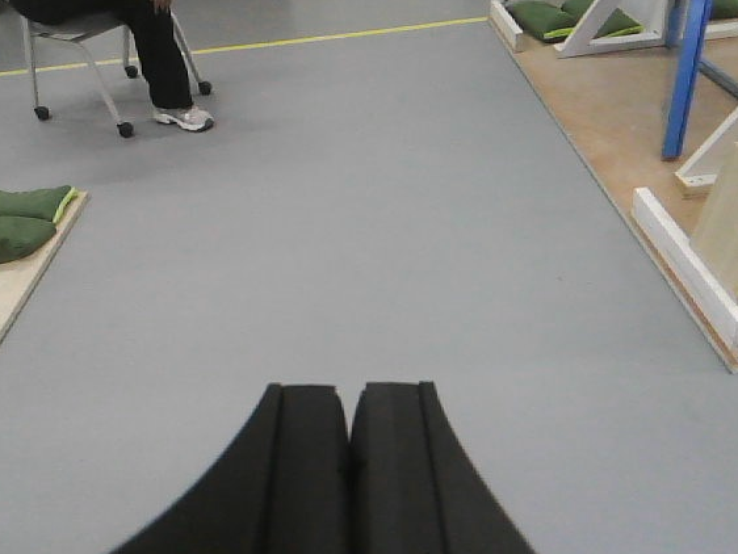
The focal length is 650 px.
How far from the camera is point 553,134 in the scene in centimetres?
216.3

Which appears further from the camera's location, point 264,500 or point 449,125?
point 449,125

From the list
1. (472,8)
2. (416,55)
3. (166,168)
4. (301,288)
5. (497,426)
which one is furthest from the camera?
(472,8)

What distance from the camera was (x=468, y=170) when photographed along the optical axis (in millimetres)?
2039

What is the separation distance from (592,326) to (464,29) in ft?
7.011

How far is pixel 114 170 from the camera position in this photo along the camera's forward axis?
2292mm

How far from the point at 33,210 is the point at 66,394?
2.665 feet

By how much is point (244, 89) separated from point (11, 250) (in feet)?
4.309

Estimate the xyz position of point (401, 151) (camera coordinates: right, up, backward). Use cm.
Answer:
(10.8, 42.4, -218.8)

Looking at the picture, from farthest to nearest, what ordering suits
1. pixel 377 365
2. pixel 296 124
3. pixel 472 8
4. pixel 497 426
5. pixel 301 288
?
pixel 472 8, pixel 296 124, pixel 301 288, pixel 377 365, pixel 497 426

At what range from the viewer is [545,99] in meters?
2.368

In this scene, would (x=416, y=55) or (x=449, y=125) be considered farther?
(x=416, y=55)

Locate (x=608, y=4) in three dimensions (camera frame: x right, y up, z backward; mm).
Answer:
(929, 1060, -2551)

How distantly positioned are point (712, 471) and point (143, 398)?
1088 millimetres

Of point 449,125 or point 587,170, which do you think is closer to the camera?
point 587,170

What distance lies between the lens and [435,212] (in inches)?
73.48

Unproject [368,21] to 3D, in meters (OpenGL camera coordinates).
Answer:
(-0.004, 1.348, -3.416)

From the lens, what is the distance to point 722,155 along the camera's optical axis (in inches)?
68.22

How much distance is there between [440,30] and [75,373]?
241.9 cm

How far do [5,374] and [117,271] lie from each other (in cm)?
40.4

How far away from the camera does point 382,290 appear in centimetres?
159.8

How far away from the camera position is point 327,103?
2.587 m

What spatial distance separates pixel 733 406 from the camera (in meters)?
1.225
